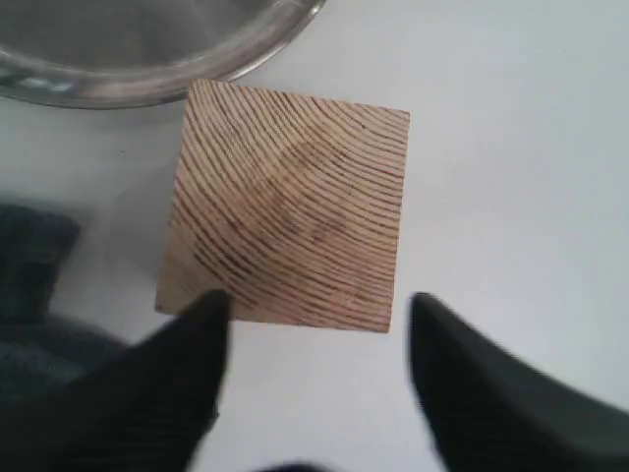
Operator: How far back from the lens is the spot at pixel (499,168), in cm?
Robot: 27.0
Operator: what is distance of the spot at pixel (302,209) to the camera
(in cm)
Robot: 16.1
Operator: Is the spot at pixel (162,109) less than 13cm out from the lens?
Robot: No
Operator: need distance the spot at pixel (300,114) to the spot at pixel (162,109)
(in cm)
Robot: 10.3
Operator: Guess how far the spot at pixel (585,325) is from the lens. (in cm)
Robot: 26.9
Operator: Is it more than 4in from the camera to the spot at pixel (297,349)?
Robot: Yes
